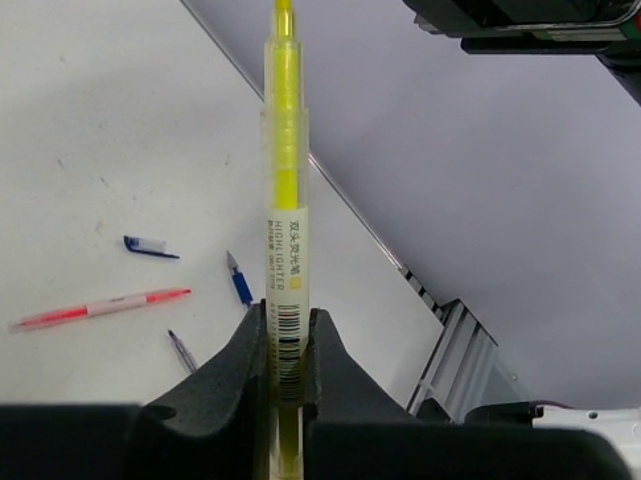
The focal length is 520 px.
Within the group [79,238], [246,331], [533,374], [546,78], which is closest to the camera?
[246,331]

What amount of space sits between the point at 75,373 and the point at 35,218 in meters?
0.125

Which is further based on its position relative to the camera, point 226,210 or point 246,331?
point 226,210

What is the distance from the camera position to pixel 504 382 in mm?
715

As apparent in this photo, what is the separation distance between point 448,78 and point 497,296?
300mm

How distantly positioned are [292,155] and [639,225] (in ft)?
1.995

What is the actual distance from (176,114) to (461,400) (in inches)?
18.65

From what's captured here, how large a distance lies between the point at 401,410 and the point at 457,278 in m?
0.670

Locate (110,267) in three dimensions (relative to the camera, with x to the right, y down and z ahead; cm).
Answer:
(-17.1, 2.3, 41.7)

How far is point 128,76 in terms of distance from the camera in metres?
0.531

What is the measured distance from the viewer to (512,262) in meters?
0.679

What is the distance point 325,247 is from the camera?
605 mm

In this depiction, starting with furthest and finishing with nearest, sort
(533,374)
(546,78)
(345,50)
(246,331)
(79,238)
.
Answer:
(533,374) > (345,50) > (546,78) > (79,238) > (246,331)

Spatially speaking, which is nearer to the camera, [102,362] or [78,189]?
[102,362]

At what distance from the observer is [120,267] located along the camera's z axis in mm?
423

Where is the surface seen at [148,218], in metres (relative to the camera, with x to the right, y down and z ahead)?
(-0.154, -0.019, 0.464)

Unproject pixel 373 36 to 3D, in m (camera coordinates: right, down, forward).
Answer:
(0.063, -0.243, 0.626)

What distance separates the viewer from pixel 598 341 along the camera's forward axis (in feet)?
2.218

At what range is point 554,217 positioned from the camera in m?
0.628

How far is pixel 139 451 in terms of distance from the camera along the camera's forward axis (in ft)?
0.109

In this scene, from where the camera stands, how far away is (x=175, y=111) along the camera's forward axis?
551 millimetres

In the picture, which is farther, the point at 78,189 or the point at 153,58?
the point at 153,58

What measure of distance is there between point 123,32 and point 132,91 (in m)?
0.083
